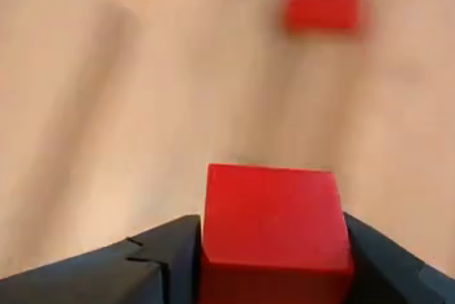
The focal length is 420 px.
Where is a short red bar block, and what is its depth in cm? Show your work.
Position in the image: (278, 268)
Edge pixels: (203, 247), (350, 256)
Apparent size = sqrt((350 - 203)^2 + (256 - 247)^2) = 147 px
Actual size ≈ 3.0 cm
Distance = focal length * actual size / apparent size = 420 * 3.0 / 147 = 8.6 cm
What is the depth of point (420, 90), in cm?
31.6
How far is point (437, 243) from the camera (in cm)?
29.1
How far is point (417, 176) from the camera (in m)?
0.30
